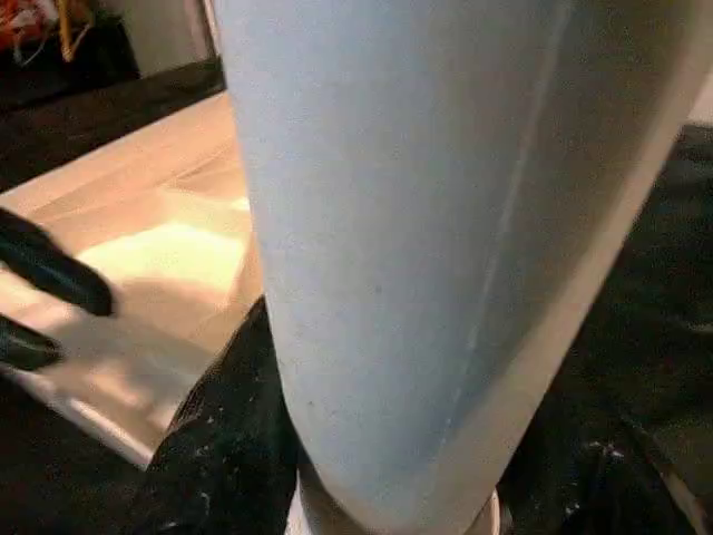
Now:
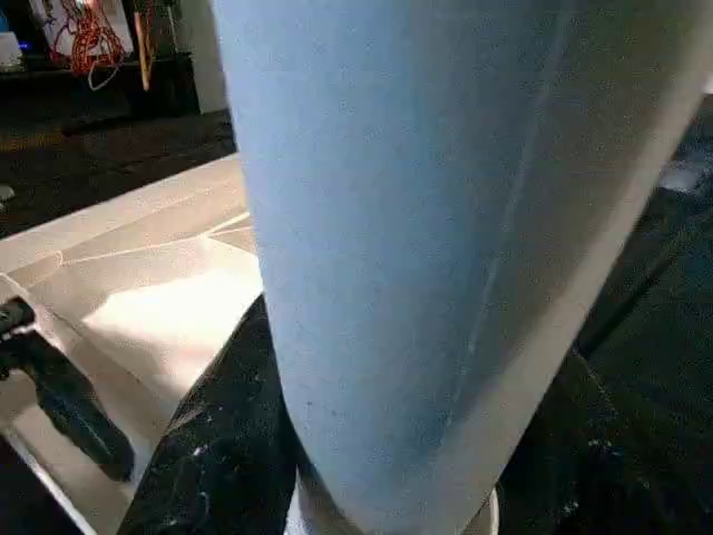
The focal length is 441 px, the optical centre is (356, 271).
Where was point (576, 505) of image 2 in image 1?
on the gripper
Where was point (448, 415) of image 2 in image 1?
on the gripper
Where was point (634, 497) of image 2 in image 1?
on the gripper
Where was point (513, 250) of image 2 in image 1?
on the gripper
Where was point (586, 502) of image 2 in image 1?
on the gripper
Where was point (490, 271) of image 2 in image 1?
on the gripper
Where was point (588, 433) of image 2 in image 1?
on the gripper
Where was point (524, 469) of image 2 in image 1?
on the gripper
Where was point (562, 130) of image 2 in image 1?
on the gripper
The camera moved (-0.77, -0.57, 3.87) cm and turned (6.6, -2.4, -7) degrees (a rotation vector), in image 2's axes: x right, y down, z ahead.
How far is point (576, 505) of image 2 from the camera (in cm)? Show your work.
Same point in image 1: it moves with the camera, so can't triangulate
Estimated depth ≈ 6.4 cm
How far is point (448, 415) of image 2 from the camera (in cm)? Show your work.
Same point in image 1: it moves with the camera, so can't triangulate
Estimated depth ≈ 5.8 cm
